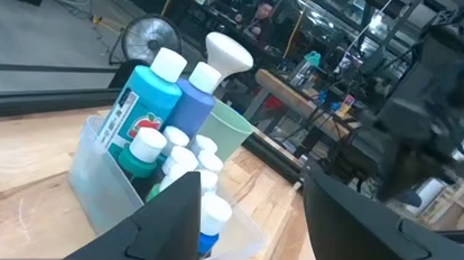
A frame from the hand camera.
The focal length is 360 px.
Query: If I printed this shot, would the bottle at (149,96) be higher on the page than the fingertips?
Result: Yes
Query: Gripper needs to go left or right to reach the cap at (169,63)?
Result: Left
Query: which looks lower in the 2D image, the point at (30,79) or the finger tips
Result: The finger tips
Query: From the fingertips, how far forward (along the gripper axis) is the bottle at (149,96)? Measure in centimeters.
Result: 21.5cm
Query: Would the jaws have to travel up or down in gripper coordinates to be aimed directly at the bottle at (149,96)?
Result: Down
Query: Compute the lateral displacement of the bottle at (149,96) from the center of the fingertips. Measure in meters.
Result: Left: 0.078m
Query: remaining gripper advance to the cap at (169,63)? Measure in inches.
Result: 9.1in
